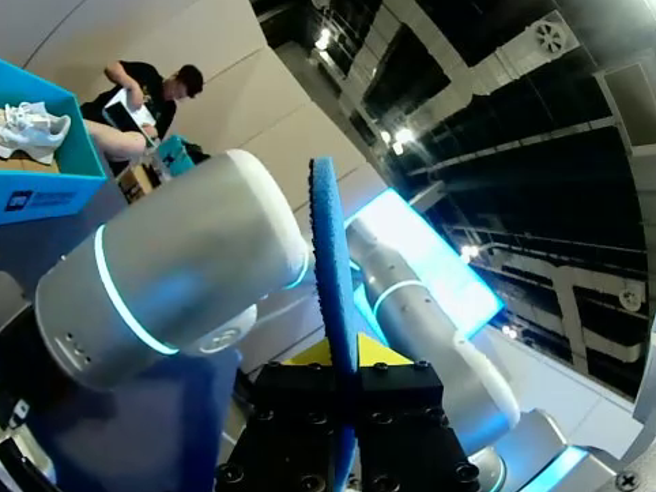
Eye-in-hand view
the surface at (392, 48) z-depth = 15.1 feet
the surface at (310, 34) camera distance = 19.9 feet
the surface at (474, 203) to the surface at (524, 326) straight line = 12.4 feet
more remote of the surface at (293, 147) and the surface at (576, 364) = The surface at (576, 364)
